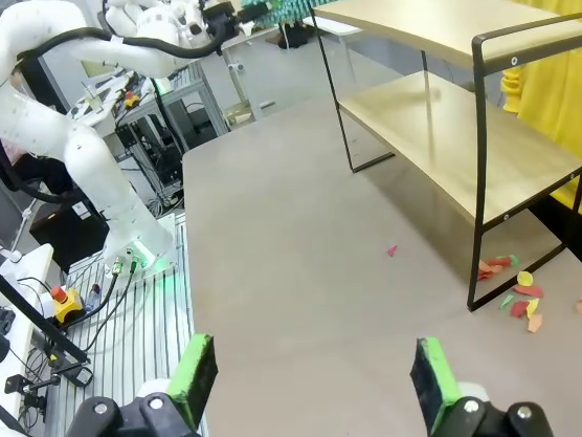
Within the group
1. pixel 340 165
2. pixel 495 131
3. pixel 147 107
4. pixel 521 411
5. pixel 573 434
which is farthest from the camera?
pixel 147 107

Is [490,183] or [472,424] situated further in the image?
[490,183]

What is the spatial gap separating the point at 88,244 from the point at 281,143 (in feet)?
4.972

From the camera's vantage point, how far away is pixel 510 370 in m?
0.368

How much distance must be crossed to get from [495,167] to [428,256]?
195mm

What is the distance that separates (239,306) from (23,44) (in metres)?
0.649

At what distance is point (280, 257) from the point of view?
68.7 cm

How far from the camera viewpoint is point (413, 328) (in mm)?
470

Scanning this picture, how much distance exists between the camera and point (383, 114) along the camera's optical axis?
1.917 feet

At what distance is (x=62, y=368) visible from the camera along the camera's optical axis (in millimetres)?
770

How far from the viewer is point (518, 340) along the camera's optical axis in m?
0.389

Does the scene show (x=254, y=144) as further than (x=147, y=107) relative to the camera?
No

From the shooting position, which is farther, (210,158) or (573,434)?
(210,158)

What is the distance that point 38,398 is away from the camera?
2.409ft

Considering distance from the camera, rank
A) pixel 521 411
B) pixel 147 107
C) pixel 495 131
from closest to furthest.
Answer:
pixel 521 411, pixel 495 131, pixel 147 107

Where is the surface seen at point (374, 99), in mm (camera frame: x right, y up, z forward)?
(145, 209, 636)

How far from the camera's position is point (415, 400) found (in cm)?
39.9

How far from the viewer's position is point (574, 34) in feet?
0.730

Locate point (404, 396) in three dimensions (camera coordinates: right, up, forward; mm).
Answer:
(137, -212, 409)

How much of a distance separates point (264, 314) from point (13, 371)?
784 millimetres

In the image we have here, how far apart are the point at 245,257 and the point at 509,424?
0.668 m

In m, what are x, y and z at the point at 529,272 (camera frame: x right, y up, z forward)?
(0.318, -0.070, 0.438)

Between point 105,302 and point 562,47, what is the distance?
111.0 centimetres
